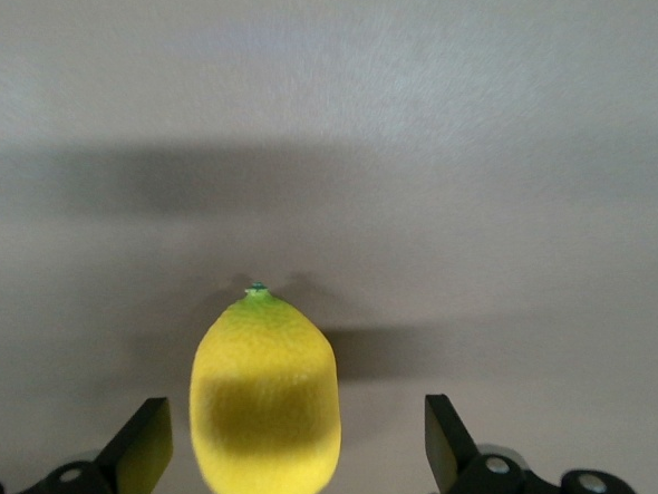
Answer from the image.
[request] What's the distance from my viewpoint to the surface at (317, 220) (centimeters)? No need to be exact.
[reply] Roughly 19 centimeters.
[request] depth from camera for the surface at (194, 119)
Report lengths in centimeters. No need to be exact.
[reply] Roughly 18 centimeters.
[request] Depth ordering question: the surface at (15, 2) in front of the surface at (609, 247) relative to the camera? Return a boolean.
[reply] True
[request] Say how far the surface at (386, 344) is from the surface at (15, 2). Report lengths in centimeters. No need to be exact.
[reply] Roughly 21 centimeters.
